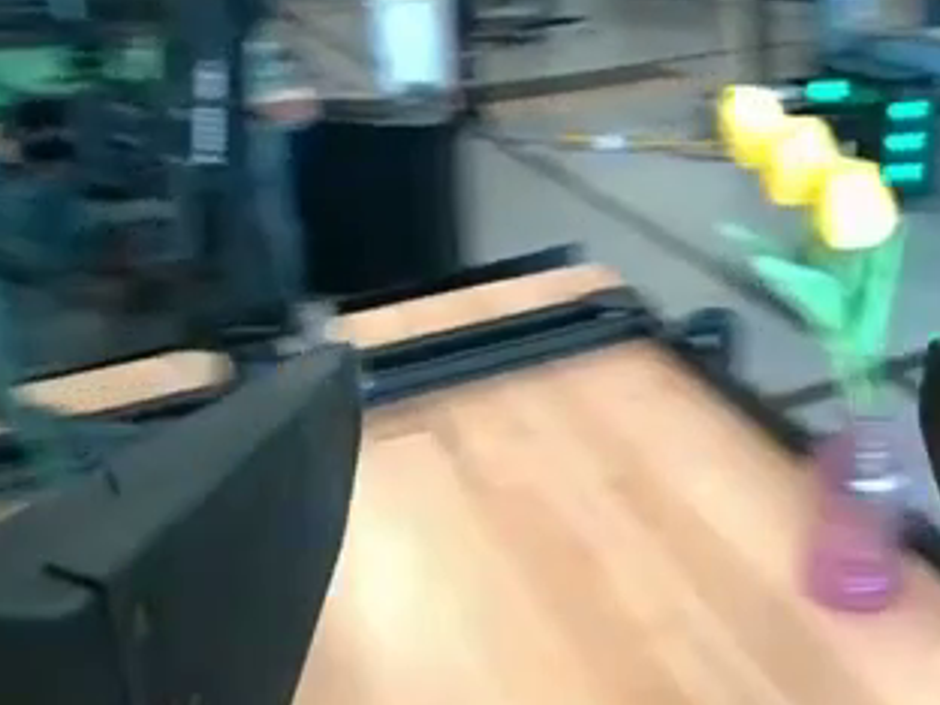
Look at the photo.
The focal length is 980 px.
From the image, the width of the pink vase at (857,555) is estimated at 5.1 centimeters.
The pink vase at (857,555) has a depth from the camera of 60.8 centimeters.
